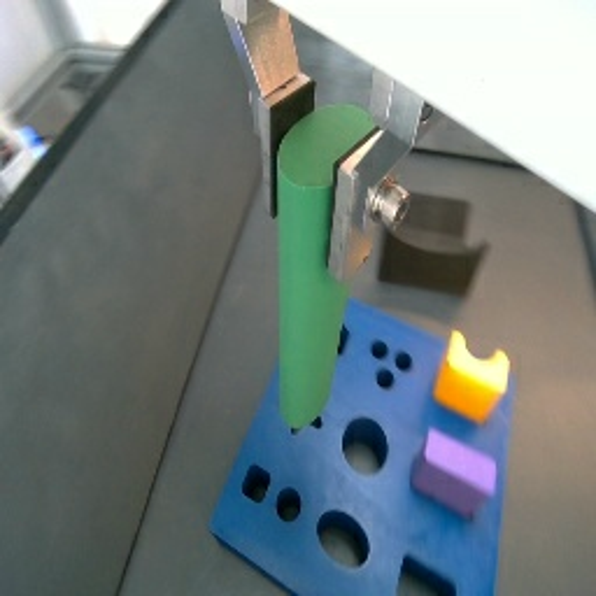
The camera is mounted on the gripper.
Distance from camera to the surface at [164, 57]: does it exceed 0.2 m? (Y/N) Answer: Y
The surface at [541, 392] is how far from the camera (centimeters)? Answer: 41.5 cm
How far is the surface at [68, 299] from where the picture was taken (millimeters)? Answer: 358 mm
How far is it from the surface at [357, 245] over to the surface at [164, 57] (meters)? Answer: 0.491 m
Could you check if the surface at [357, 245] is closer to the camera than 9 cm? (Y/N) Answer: N
